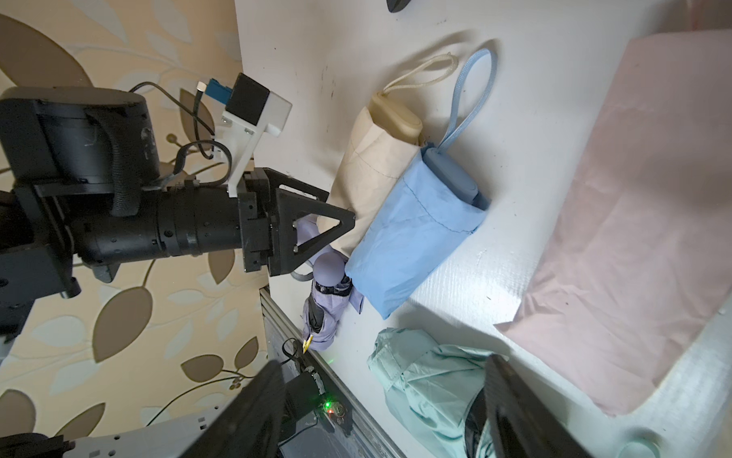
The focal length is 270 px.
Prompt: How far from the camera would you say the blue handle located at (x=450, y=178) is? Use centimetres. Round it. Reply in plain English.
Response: The distance from the camera to the blue handle located at (x=450, y=178) comes out to 20 centimetres.

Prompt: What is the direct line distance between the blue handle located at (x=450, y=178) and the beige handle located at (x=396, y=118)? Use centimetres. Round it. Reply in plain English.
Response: The estimated distance from the beige handle located at (x=396, y=118) to the blue handle located at (x=450, y=178) is 7 centimetres.

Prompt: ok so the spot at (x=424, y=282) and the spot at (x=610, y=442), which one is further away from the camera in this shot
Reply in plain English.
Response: Depth comparison of the spot at (x=424, y=282) and the spot at (x=610, y=442): the farther is the spot at (x=424, y=282).

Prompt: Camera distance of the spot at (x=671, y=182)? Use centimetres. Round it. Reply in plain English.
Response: The distance from the camera to the spot at (x=671, y=182) is 11 centimetres.

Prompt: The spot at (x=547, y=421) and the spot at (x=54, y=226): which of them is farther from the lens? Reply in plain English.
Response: In this photo, of the spot at (x=547, y=421) and the spot at (x=54, y=226), the more distant one is the spot at (x=54, y=226).

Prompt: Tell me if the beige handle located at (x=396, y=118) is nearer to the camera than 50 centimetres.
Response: Yes

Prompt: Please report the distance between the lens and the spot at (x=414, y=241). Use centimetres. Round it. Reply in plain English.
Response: The spot at (x=414, y=241) has a depth from the camera of 22 centimetres.

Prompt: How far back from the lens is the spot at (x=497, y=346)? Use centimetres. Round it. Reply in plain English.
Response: Along the camera's viewing axis, the spot at (x=497, y=346) is 23 centimetres out.

